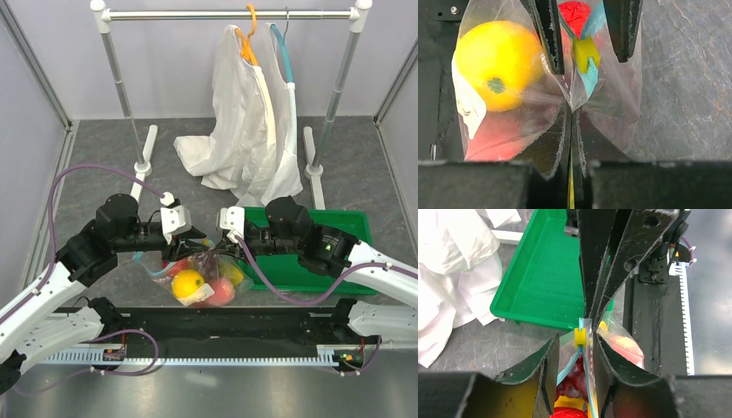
Determine how far the end effector tips are from the zipper at (x=593, y=19). Answer: 5 centimeters
How far past the fingertips, in the pointing direction, is the yellow fruit at (x=498, y=75)? Answer: 7 centimeters
In order to align with the yellow fruit at (x=498, y=75), should the arm translate left or right? Answer: Left
